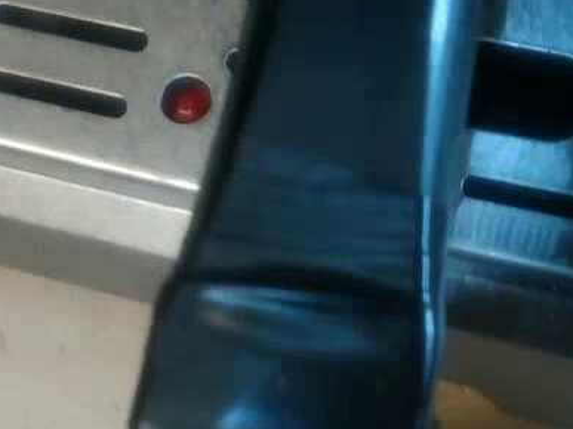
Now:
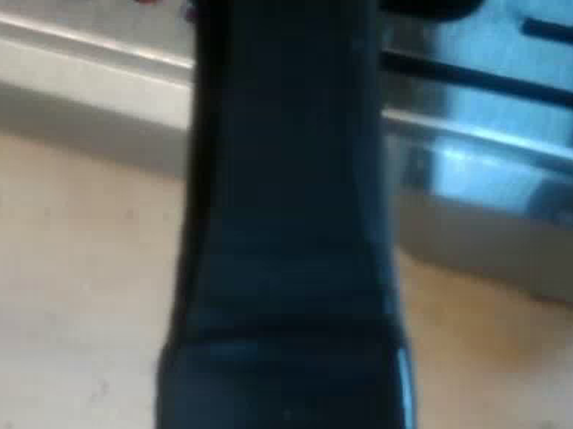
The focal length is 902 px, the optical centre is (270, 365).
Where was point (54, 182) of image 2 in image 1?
[67, 316]
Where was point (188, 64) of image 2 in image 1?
hidden
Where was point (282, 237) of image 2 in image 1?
moved
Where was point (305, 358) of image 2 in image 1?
moved
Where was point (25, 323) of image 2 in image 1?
out of view
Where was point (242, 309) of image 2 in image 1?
moved
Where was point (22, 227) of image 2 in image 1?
[32, 368]
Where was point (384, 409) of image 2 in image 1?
on the gripper
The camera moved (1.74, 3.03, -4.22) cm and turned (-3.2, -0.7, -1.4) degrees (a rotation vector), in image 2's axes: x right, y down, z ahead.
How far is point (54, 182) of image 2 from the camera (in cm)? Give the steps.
Same point in image 1: (67, 316)
Lens distortion: small
Without the rotation = (67, 316) rotated by (3.2, 0.7, 1.4) degrees = (79, 261)
Disparity in y = 261 - 182 = 79 px
Pixels from centre = 261 - 365 = -104 px
Depth = (focal length * move down - pixels from centre * move ahead) / disparity = (902 * 3.03 - (-104) * (-4.22)) / 79 = (2733.06 - 438.88) / 79 = 2294.18 / 79 = 29.0 cm
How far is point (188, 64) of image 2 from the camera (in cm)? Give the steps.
Same point in image 1: hidden, so can't triangulate
Estimated depth: about 23.5 cm
